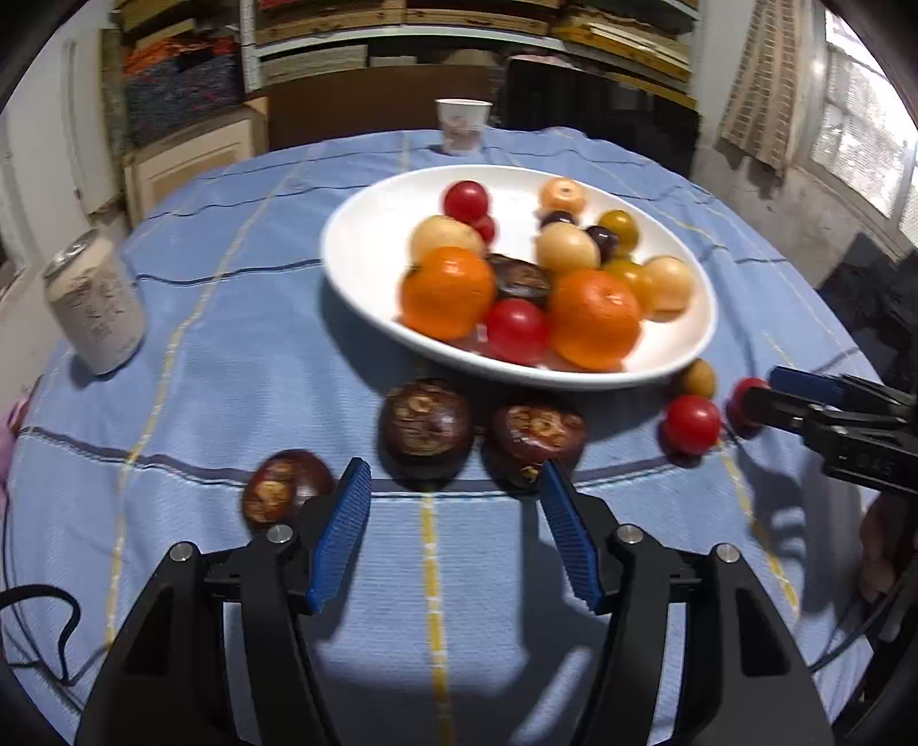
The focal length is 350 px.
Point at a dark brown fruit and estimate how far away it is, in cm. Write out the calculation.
Location: (425, 420)
Edge pixels: (421, 379), (430, 481)
Span in pixels = sqrt((430 - 421)^2 + (481 - 379)^2) = 102 px
Actual span: about 4.0 cm
Depth = focal length * actual span / span in pixels = 350 * 4.0 / 102 = 13.7 cm
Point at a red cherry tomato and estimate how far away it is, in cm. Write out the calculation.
Location: (517, 327)
Edge pixels: (487, 331), (548, 331)
Span in pixels = 548 - 487 = 61 px
Actual span: about 2.8 cm
Depth = focal length * actual span / span in pixels = 350 * 2.8 / 61 = 16.1 cm
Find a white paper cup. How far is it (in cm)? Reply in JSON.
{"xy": [463, 117], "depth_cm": 38.1}
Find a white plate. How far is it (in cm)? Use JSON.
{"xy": [365, 239], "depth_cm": 21.6}
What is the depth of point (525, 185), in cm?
28.8
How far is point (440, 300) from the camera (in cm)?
14.6
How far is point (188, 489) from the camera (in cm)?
12.0
